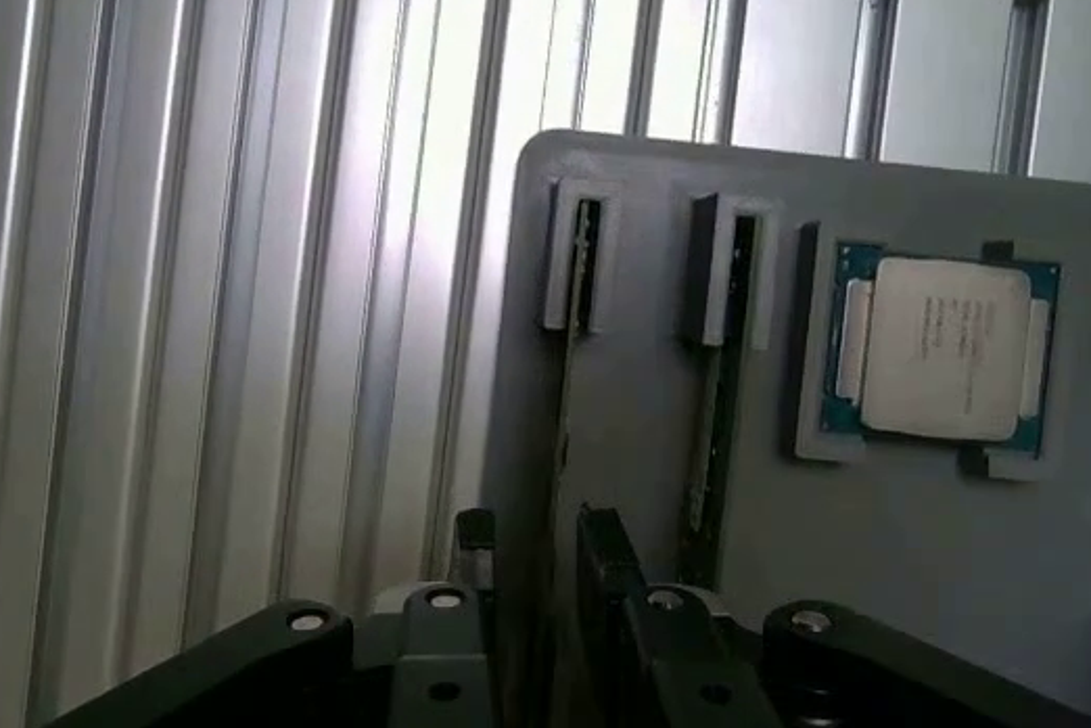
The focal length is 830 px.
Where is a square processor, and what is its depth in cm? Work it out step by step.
Location: (937, 342)
Opposite edges: (830, 336), (1046, 359)
Size in the image = √((1046 − 830)² + (359 − 336)²) = 217 px
True size ≈ 5.2 cm
Depth = focal length × true size ÷ size in the image = 830 × 5.2 ÷ 217 = 19.9 cm
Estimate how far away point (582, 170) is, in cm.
20.9
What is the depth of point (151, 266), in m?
0.22
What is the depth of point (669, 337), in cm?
20.9
